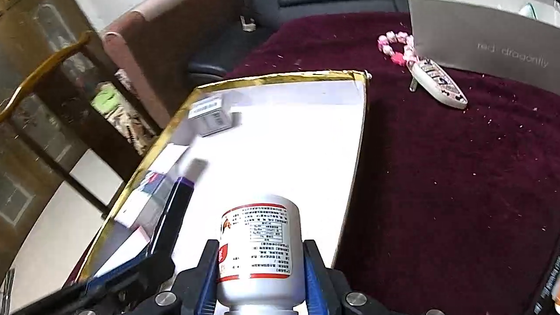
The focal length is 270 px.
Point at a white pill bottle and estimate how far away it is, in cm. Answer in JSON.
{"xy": [261, 259], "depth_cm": 9.2}
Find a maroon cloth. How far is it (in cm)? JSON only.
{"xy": [461, 199], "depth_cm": 17.2}
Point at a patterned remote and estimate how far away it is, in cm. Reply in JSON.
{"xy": [427, 73], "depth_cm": 23.8}
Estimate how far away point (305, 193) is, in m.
0.234
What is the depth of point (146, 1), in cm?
101.2
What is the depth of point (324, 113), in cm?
28.9
